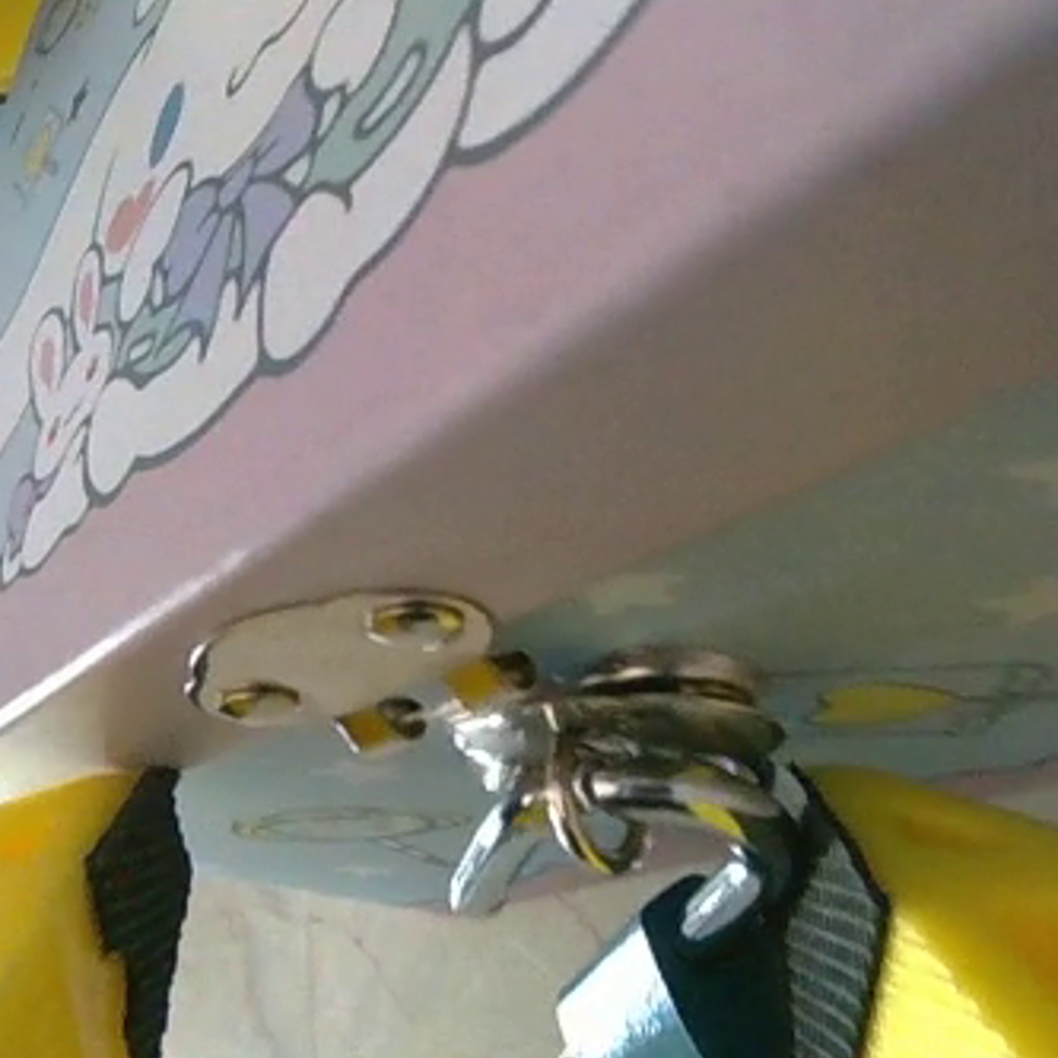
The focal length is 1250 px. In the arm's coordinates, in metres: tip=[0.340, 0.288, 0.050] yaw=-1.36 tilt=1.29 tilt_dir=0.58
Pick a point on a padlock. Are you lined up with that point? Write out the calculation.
Padlock: at (649, 1043)
Spot straight below the gripper: (466, 834)
Error right in the picture ≈ 0.001 m
Error up in the picture ≈ -0.013 m
Picture right, in the arm's axes = (cos(yaw), sin(yaw)) = (cos(-1.36), sin(-1.36)) = (0.209, -0.978)
Picture up, in the arm's axes = (-sin(yaw), cos(yaw)) = (0.978, 0.209)
Move = error right · picture right + error up · picture up = 0.001 · (0.209, -0.978) + (-0.013) · (0.978, 0.209) = (-0.013, -0.004) m
Goal = tip + move = (0.340, 0.288) + (-0.013, -0.004) = (0.327, 0.284) m
Length of the move = √((-0.013)² + (-0.004)²) = 0.014 m
Lined up (within 0.02 m)? 0.014 < 0.02, so yes
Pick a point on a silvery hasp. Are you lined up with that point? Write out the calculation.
Silvery hasp: at (351, 662)
Spot straight below the gripper: (466, 834)
Error right in the picture ≈ 0.017 m, ignoring height (the point only appears left of the landing spot because of the viewpoint)
Error up in the picture ≈ 0.003 m
Picture right, in the arm's axes = (cos(yaw), sin(yaw)) = (cos(-1.36), sin(-1.36)) = (0.209, -0.978)
Picture up, in the arm's axes = (-sin(yaw), cos(yaw)) = (0.978, 0.209)
Move = error right · picture right + error up · picture up = 0.017 · (0.209, -0.978) + 0.003 · (0.978, 0.209) = (0.006, -0.016) m
Goal = tip + move = (0.340, 0.288) + (0.006, -0.016) = (0.346, 0.272) m
Length of the move = √(0.006² + (-0.016)²) = 0.017 m
Lined up (within 0.02 m)? 0.017 < 0.02, so yes
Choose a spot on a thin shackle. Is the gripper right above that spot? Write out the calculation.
Thin shackle: at (665, 799)
Spot straight below the gripper: (466, 834)
Error right in the picture ≈ 0.020 m
Error up in the picture ≈ -0.002 m
Picture right, in the arm's axes = (cos(yaw), sin(yaw)) = (cos(-1.36), sin(-1.36)) = (0.209, -0.978)
Picture up, in the arm's axes = (-sin(yaw), cos(yaw)) = (0.978, 0.209)
Move = error right · picture right + error up · picture up = 0.020 · (0.209, -0.978) + (-0.002) · (0.978, 0.209) = (0.002, -0.020) m
Goal = tip + move = (0.340, 0.288) + (0.002, -0.020) = (0.342, 0.268) m
Length of the move = √(0.002² + (-0.020)²) = 0.02010 m
Lined up (within 0.02 m)? 0.02010 ≥ 0.02, so no
